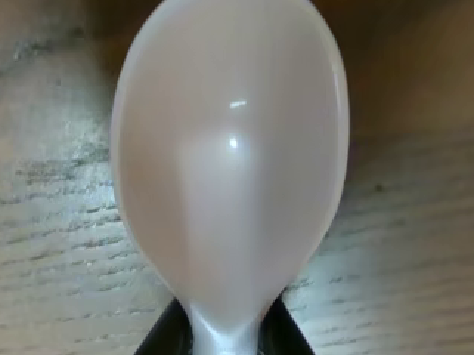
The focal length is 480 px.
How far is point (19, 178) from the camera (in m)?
0.080
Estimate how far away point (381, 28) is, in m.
0.063
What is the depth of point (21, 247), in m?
0.089
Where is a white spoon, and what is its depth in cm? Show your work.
Pixel: (231, 120)
Endpoints: (117, 199), (338, 199)
Size in the image = 338 - 117 = 221 px
Real size ~ 3.4 cm
Depth = focal length * real size / size in the image = 480 * 3.4 / 221 = 7.4 cm
